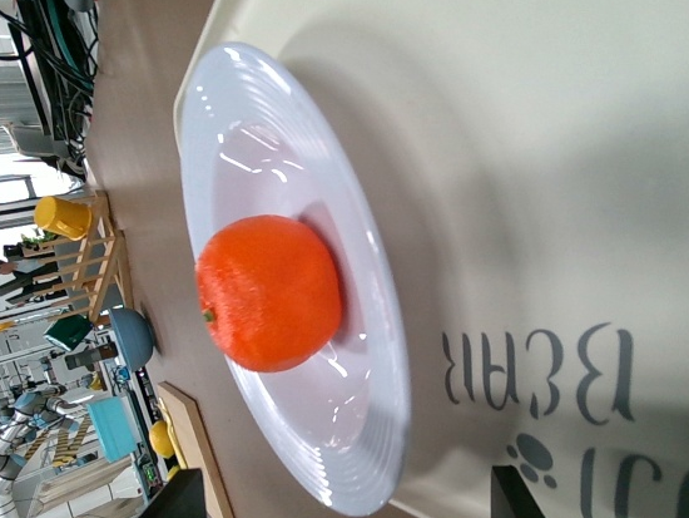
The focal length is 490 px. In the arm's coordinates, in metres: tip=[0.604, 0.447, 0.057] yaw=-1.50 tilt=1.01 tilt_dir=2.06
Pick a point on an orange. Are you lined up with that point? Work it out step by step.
Orange: at (268, 281)
Spot straight below the gripper: (397, 448)
Gap right in the picture ≈ -0.070 m
Gap up in the picture ≈ 0.044 m
Picture right, in the arm's axes = (cos(yaw), sin(yaw)) = (cos(-1.50), sin(-1.50)) = (0.071, -0.997)
Picture up, in the arm's axes = (-sin(yaw), cos(yaw)) = (0.997, 0.071)
Move = gap right × picture right + gap up × picture up = -0.070 × (0.071, -0.997) + 0.044 × (0.997, 0.071) = (0.039, 0.073) m
New position = tip + move = (0.604, 0.447) + (0.039, 0.073) = (0.643, 0.520) m
Distance to move = √(0.039² + 0.073²) = 0.083 m
Lined up (within 0.02 m)? 0.083 ≥ 0.02, so no
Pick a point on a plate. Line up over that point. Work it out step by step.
Plate: at (259, 147)
Spot straight below the gripper: (397, 448)
Gap right in the picture ≈ -0.128 m
Gap up in the picture ≈ 0.086 m
Picture right, in the arm's axes = (cos(yaw), sin(yaw)) = (cos(-1.50), sin(-1.50)) = (0.071, -0.997)
Picture up, in the arm's axes = (-sin(yaw), cos(yaw)) = (0.997, 0.071)
Move = gap right × picture right + gap up × picture up = -0.128 × (0.071, -0.997) + 0.086 × (0.997, 0.071) = (0.077, 0.134) m
New position = tip + move = (0.604, 0.447) + (0.077, 0.134) = (0.681, 0.581) m
Distance to move = √(0.077² + 0.134²) = 0.155 m
Lined up before the move (within 0.02 m)? 0.155 ≥ 0.02, so no
